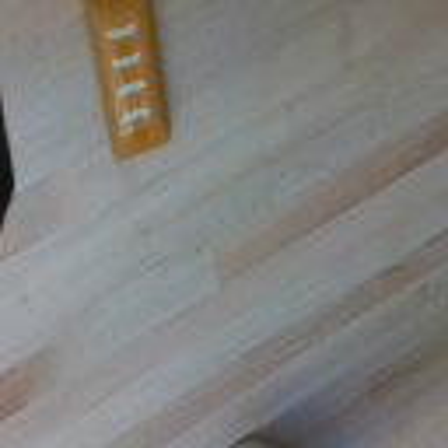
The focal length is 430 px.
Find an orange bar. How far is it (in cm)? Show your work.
Location: (124, 33)
Edges: (103, 80), (158, 69)
Apparent span = sqrt((158 - 103)^2 + (80 - 69)^2) = 56 px
Physical span ≈ 4.4 cm
Distance = focal length * physical span / apparent span = 430 * 4.4 / 56 = 33.8 cm
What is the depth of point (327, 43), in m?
0.39
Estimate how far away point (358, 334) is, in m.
0.49
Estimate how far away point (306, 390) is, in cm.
49.8
